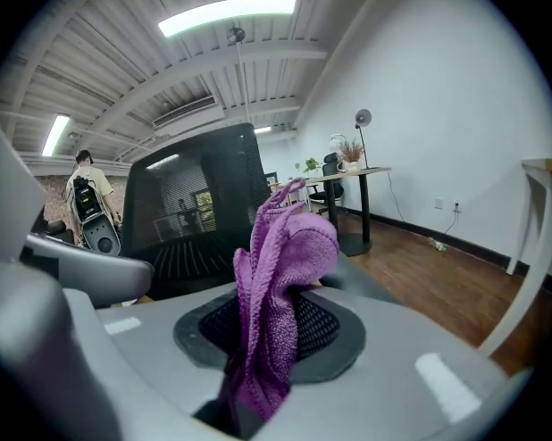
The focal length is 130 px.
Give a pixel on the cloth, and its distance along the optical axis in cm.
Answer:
(278, 294), 7.4 cm

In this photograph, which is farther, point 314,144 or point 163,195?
point 314,144

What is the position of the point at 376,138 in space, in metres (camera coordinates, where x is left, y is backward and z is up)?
(-1.303, -1.346, 1.032)

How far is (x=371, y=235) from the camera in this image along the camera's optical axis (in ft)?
4.683

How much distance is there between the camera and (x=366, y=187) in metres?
1.161

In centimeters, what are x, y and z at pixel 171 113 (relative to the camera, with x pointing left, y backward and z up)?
(204.1, -176.4, 208.6)

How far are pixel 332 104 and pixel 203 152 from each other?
105.14 inches

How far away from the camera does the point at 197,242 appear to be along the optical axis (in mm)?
309

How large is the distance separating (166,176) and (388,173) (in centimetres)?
206.7

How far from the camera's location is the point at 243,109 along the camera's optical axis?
2653 millimetres

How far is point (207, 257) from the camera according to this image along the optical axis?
315mm

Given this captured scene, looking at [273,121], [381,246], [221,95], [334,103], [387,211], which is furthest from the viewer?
[273,121]

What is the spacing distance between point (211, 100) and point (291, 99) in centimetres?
199.9

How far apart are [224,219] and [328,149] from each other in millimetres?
2918

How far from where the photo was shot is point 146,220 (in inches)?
11.43

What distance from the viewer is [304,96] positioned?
2403 mm

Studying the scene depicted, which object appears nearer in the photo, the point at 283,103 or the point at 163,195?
the point at 163,195

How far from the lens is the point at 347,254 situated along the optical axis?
117.5 cm
